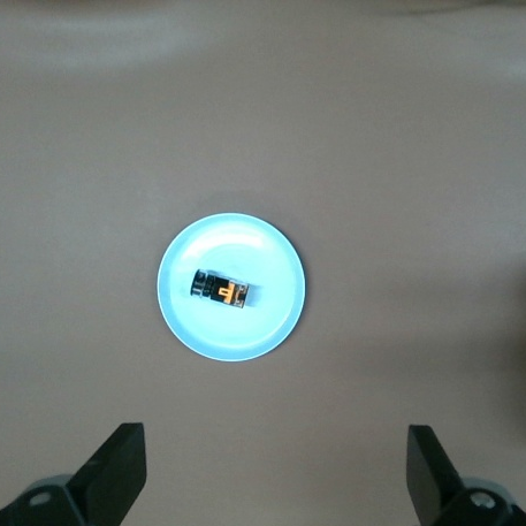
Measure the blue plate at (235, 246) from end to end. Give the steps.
Physical span ≈ 18.5 cm
Edge pixels: (231, 213), (231, 360)
Apparent span = 360 - 213 = 147 px
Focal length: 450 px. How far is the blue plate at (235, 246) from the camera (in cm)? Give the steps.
Depth = focal length · physical span / apparent span = 450 · 18.5 / 147 = 56.6 cm
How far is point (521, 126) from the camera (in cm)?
55.2
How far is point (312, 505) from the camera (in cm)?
58.7
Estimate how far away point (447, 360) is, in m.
0.571
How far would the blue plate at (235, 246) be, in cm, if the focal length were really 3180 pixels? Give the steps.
Depth = focal length · physical span / apparent span = 3180 · 18.5 / 147 = 400.2 cm
